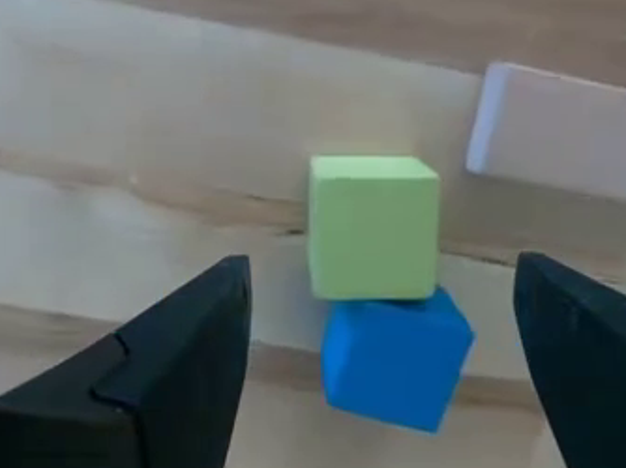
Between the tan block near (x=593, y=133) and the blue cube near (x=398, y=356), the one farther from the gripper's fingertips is the tan block.
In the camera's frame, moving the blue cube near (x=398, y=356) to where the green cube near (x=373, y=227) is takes 1 cm left, 3 cm up and 1 cm back.
